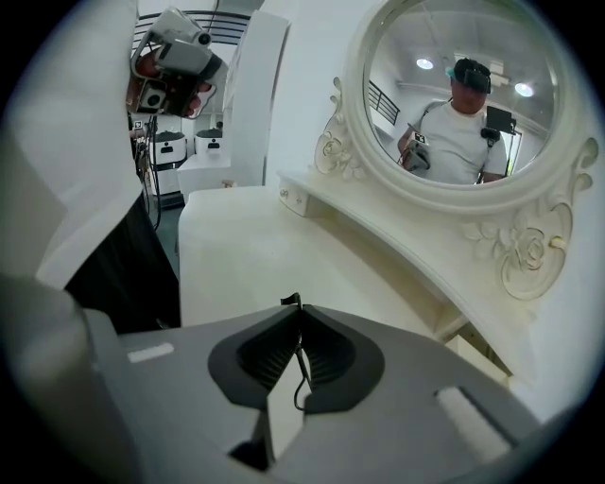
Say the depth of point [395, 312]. 7.7 inches
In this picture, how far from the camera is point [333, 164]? 15.4 inches
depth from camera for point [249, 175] 37.8 inches
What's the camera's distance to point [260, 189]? 21.2 inches
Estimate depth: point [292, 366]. 5.2 inches
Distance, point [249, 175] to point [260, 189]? 21.8 inches
